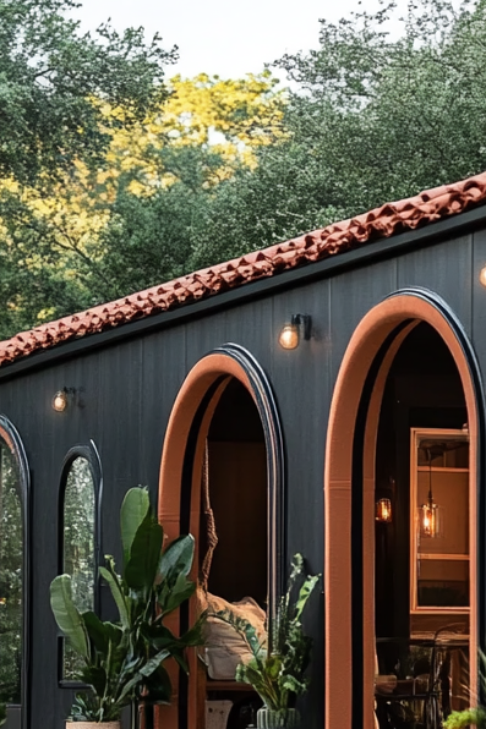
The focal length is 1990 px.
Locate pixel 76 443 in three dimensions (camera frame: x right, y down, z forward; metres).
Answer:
(-1.13, 0.54, 13.51)

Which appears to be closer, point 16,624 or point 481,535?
point 481,535

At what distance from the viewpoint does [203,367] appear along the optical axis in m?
12.0

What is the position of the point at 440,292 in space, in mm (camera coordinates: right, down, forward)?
(984, -357, 9947)

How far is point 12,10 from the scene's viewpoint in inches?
927

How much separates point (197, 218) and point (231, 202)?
0.57 metres

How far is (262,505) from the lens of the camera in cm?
1503

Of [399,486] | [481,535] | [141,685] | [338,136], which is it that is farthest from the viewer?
[338,136]

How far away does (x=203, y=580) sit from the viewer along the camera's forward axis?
1244 centimetres

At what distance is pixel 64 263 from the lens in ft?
85.8

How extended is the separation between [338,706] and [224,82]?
27.5m

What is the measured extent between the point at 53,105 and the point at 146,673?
13.4m

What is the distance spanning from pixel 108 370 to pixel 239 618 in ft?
8.51

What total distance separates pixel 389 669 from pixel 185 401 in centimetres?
251

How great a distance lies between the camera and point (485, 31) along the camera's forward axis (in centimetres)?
2390

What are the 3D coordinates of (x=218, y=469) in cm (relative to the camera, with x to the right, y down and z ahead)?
(-19, 79, 1505)

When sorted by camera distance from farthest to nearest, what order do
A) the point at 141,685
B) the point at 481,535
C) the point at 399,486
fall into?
the point at 399,486 → the point at 141,685 → the point at 481,535

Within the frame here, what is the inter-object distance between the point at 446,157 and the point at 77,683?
1165 cm

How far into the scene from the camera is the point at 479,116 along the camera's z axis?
2300cm

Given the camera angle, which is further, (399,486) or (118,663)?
(399,486)

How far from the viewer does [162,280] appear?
24264 millimetres

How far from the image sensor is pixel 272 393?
37.4ft

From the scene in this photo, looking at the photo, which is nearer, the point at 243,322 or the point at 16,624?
the point at 243,322
